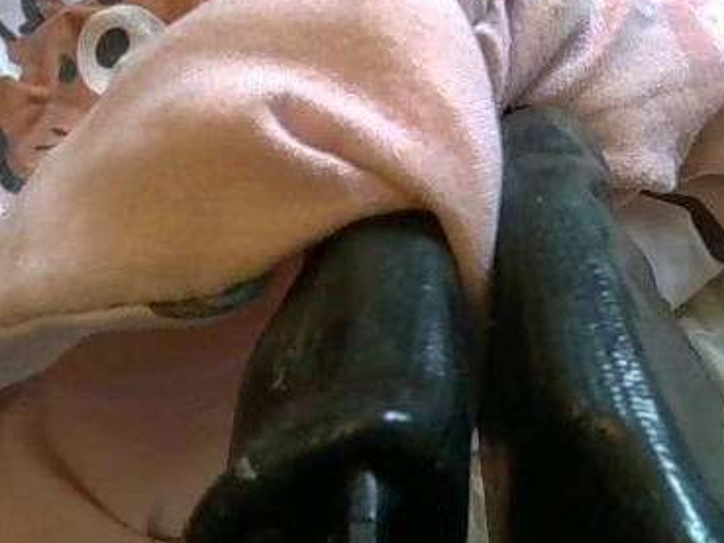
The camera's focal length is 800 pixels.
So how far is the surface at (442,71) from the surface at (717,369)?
30.9cm
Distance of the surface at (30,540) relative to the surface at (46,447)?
3.0cm
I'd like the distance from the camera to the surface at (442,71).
7.0cm
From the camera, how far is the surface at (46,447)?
28.3cm
